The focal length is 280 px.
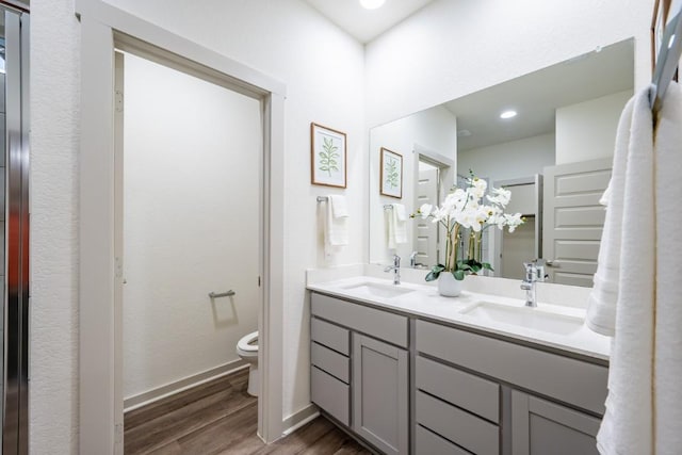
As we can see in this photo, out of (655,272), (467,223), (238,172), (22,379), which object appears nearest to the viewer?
(655,272)

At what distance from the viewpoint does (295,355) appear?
1.81 meters

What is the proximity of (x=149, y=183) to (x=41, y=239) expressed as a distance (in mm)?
1132

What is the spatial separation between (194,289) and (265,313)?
94 cm

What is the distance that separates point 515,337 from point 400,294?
850 mm

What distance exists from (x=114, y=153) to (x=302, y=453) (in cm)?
176

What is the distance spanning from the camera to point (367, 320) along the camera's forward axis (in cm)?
150

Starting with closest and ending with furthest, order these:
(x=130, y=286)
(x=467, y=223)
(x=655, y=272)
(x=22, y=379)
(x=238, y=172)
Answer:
(x=655, y=272) → (x=22, y=379) → (x=467, y=223) → (x=130, y=286) → (x=238, y=172)

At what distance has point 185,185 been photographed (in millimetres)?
2240

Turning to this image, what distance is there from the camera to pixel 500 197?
1.56m

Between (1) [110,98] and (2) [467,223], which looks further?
(2) [467,223]

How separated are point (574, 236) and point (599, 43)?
87 centimetres

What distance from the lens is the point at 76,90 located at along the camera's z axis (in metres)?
1.10

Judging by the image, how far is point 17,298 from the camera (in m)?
0.99

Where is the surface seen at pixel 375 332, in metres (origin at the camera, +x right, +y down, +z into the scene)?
(0.18, 0.54, 1.46)

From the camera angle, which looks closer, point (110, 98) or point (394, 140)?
point (110, 98)

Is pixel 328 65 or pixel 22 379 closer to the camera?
pixel 22 379

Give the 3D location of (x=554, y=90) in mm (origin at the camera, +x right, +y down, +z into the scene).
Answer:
(1065, -685, 1420)

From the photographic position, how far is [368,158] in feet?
7.35

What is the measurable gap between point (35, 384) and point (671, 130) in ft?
6.03

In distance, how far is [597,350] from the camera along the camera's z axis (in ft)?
2.86

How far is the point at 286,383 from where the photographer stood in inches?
69.1

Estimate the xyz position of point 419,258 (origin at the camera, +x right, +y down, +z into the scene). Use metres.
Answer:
(0.54, 0.21, 1.96)
